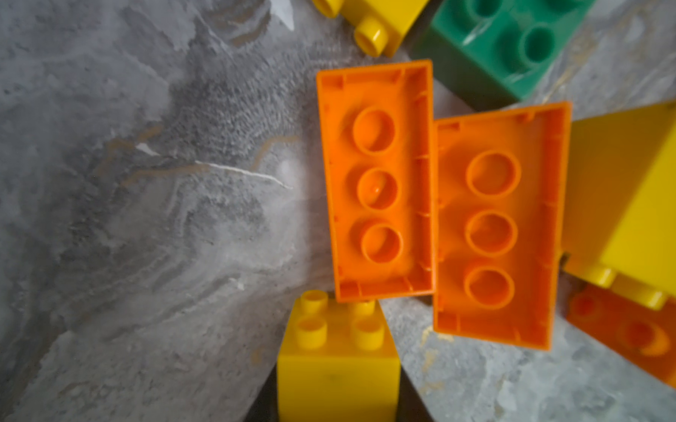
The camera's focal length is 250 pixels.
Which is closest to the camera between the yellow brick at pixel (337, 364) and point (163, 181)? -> The yellow brick at pixel (337, 364)
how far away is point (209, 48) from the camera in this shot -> Approximately 8 centimeters
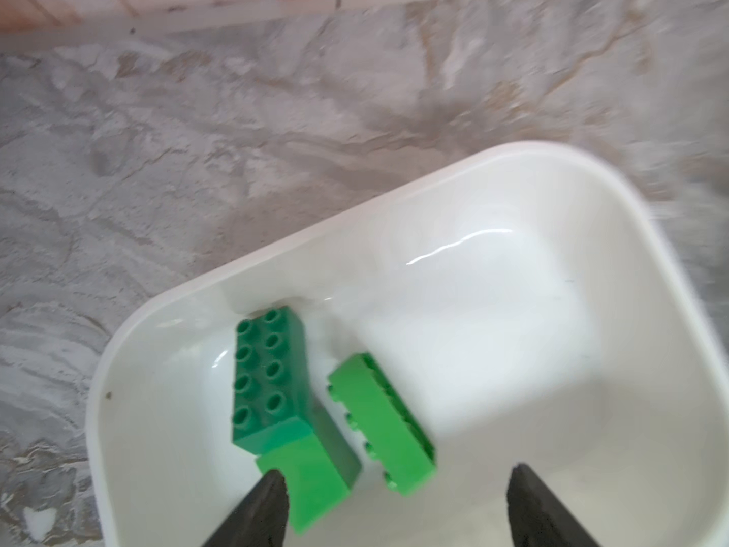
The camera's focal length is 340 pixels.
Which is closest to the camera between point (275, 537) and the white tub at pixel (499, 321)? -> Point (275, 537)
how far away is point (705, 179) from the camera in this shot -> Approximately 18 centimeters
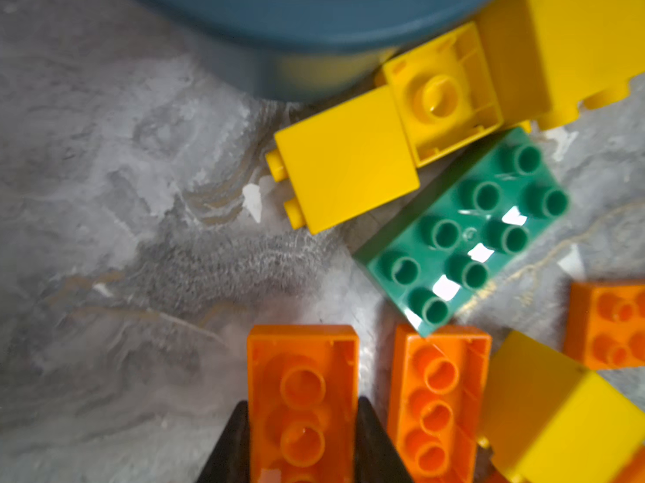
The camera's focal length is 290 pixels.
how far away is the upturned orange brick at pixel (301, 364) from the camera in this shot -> Approximately 8 centimeters
